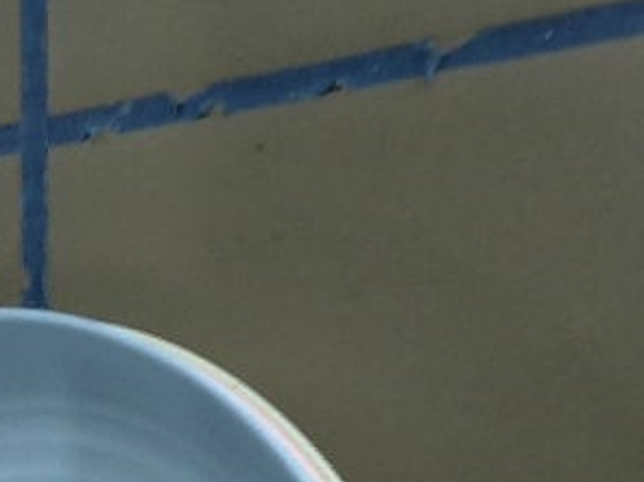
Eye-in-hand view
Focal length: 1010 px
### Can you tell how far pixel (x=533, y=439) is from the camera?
Somewhere near 25.3 centimetres.

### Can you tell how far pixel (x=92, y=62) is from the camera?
The camera is 32.1 centimetres from pixel (x=92, y=62).

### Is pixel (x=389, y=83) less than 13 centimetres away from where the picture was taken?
no

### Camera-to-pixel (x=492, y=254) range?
Roughly 26.7 centimetres from the viewpoint.

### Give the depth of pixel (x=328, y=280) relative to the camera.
Its depth is about 27.9 centimetres.

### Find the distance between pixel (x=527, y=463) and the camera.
The depth is 25.2 centimetres.

